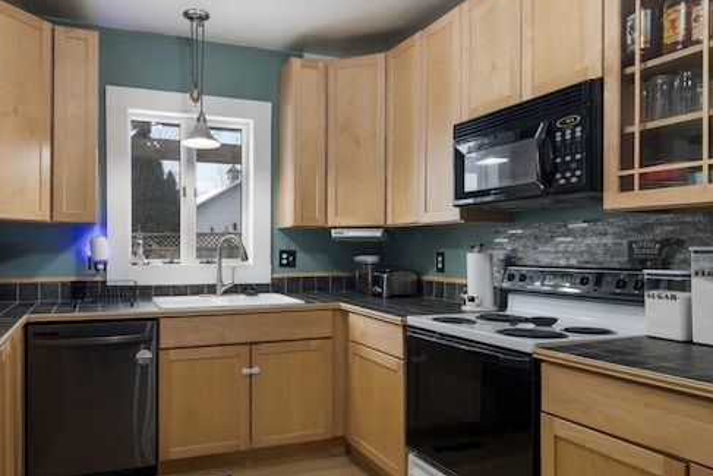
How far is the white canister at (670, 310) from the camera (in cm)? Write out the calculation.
Endpoints: (666, 269), (668, 340)
Physical size ≈ 22.5 cm
Apparent size = √((668 − 666)² + (340 − 269)²) = 71 px
Focal length ≈ 520 px
Depth = focal length × physical size ÷ apparent size = 520 × 22.5 ÷ 71 = 164.8 cm
